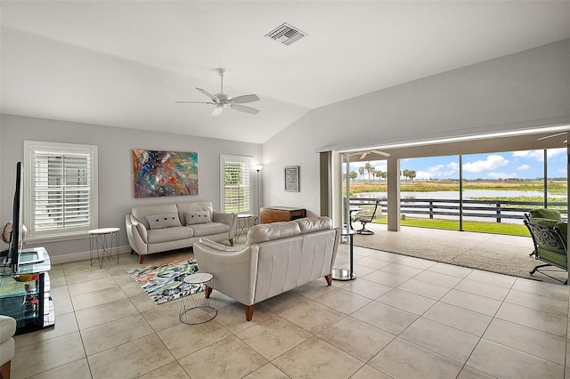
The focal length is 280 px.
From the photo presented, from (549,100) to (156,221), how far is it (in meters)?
6.72

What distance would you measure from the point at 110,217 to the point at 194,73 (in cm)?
344

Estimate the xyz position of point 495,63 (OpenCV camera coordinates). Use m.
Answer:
(3.18, -1.90, 4.16)

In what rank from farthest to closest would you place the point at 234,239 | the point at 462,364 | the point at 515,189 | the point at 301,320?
the point at 515,189, the point at 234,239, the point at 301,320, the point at 462,364

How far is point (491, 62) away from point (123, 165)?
687 centimetres

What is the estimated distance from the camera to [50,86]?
4117mm

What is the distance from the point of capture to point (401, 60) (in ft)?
13.9

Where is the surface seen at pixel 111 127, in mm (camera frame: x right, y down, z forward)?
(-3533, -1262, 5625)

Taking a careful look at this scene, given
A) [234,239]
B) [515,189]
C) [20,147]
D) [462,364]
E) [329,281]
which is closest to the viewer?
[462,364]

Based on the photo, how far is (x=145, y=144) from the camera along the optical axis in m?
6.05

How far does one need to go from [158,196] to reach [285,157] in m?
3.32

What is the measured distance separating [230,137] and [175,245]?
3.24 meters

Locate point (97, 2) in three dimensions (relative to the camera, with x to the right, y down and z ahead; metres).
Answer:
(-1.83, -1.83, 2.70)

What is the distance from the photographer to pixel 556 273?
4293 mm

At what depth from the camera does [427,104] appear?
4867 mm

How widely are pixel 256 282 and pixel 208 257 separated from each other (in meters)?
0.71

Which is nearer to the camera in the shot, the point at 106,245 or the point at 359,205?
the point at 106,245

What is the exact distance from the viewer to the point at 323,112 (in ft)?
21.5

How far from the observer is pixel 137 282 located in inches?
161

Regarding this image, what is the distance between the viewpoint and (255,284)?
9.54ft

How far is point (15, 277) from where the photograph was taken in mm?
2885

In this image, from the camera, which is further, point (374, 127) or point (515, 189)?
point (515, 189)

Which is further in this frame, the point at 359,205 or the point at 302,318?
the point at 359,205
